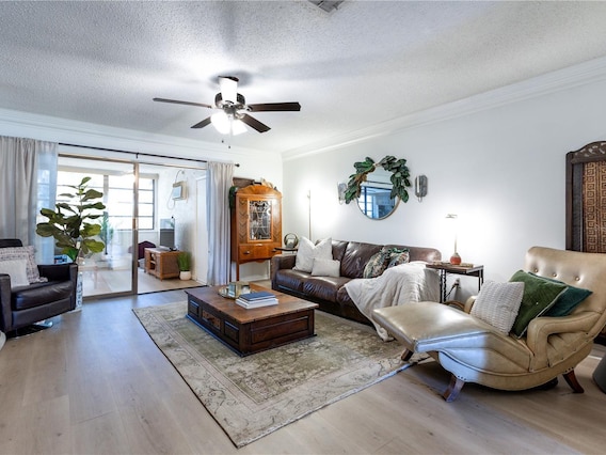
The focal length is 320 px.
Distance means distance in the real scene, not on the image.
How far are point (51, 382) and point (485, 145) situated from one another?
453 cm

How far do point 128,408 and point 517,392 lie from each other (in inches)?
102

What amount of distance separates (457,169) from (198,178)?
14.5 feet

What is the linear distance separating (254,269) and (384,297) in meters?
3.50

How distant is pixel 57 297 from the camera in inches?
134

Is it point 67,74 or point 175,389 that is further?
point 67,74

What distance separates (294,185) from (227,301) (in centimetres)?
349

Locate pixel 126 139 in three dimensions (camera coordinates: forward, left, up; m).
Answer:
(4.82, 2.70, 1.34)

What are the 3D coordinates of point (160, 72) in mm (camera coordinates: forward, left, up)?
(2900, 1304, 1416)

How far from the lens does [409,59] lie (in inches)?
110

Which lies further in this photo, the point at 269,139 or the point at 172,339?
the point at 269,139

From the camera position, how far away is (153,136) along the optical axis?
16.5 feet

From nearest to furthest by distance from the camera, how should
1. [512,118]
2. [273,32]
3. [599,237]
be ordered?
[273,32] → [599,237] → [512,118]

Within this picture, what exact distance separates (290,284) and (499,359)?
2770 millimetres

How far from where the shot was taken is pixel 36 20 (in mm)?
2153

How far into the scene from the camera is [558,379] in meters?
2.51

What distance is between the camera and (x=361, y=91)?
3.45 meters

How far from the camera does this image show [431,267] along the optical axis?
11.3 ft

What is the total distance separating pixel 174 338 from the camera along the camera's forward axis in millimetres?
3126

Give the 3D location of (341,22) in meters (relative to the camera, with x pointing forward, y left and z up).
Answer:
(2.23, -0.26, 1.40)

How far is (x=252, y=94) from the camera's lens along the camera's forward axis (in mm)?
3475

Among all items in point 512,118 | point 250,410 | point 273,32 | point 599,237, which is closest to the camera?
point 250,410

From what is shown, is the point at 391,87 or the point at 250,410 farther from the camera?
the point at 391,87
